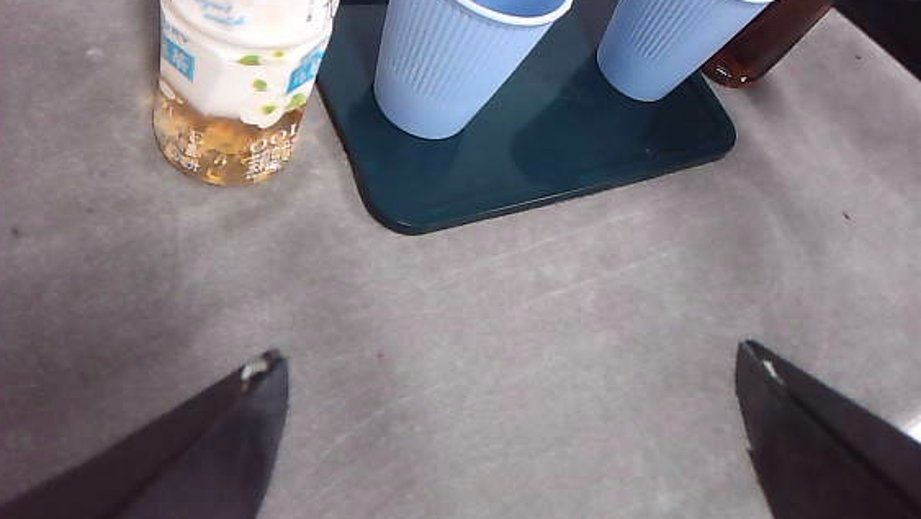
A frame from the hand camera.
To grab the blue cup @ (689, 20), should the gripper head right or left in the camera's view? right
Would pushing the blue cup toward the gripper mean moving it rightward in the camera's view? no
